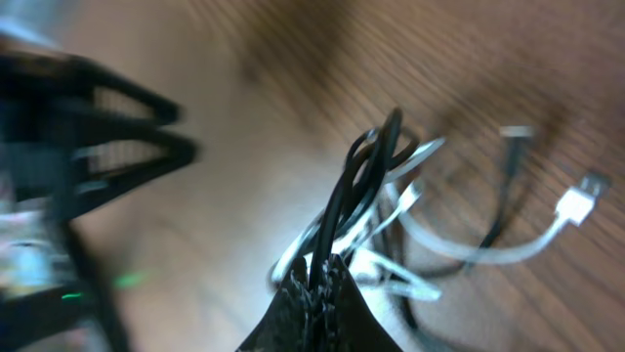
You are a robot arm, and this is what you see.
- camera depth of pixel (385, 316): 0.241 m
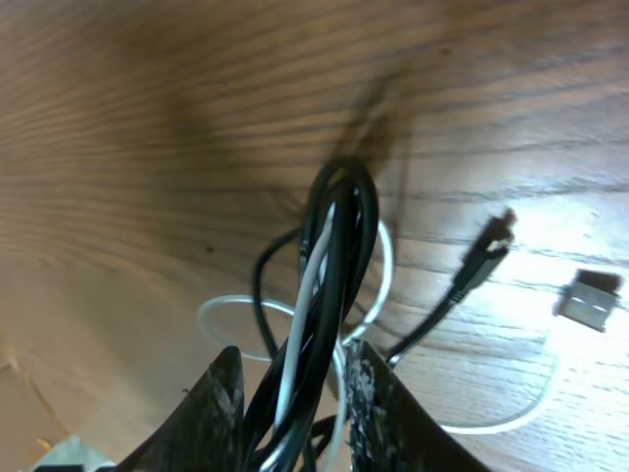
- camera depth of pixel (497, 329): 0.172 m
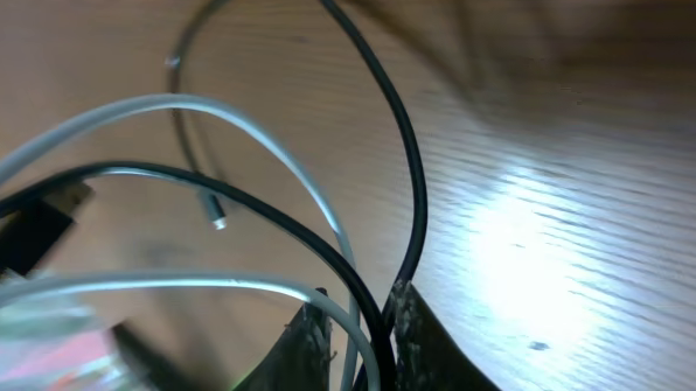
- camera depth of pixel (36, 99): 0.410 m
